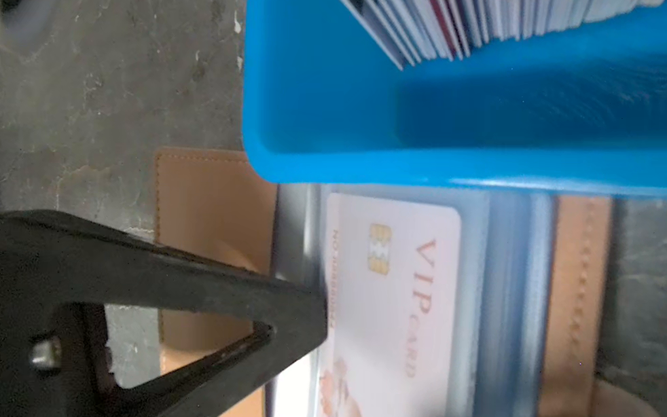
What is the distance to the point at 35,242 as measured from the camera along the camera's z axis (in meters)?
0.107

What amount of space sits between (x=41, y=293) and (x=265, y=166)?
5.2 cm

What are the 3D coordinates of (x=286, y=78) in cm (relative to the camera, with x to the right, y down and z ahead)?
(-0.9, -2.5, 10.3)

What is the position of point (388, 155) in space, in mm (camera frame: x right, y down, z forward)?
(10, -8, 78)

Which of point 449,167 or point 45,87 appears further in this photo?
point 45,87

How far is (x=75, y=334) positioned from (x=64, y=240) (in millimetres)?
23

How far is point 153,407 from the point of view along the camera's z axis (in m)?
0.125

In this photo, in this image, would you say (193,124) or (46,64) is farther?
(46,64)

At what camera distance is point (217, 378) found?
12.7cm

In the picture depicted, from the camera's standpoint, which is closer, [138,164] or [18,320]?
[18,320]

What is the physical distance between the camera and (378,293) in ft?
0.380

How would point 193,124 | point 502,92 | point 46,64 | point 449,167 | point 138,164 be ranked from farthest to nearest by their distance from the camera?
point 46,64 → point 138,164 → point 193,124 → point 502,92 → point 449,167

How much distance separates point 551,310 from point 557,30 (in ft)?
0.185

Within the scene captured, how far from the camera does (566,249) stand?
3.41 inches

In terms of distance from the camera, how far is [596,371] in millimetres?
86

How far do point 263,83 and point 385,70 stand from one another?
33 millimetres

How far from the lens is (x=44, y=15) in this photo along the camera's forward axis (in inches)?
5.27

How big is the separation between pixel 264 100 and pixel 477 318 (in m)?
0.061

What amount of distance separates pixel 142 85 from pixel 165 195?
8.2 cm

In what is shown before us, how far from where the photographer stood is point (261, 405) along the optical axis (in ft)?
0.501

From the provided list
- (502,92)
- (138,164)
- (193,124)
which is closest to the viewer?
(502,92)

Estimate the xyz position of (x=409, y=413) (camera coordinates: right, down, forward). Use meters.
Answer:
(0.018, 0.045, 0.104)

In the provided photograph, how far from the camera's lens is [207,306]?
12.3 centimetres
